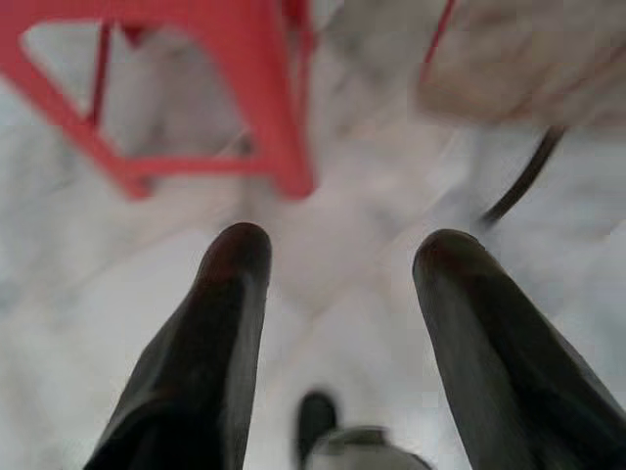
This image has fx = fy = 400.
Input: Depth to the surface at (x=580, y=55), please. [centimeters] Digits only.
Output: 34.7
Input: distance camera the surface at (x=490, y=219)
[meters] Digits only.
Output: 0.691
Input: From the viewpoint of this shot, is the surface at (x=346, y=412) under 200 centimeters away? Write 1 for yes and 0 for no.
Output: 1
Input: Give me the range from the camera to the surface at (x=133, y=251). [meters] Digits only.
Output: 0.675
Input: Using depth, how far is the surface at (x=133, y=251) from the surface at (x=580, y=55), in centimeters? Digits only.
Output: 65.9
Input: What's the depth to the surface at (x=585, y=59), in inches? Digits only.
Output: 13.8
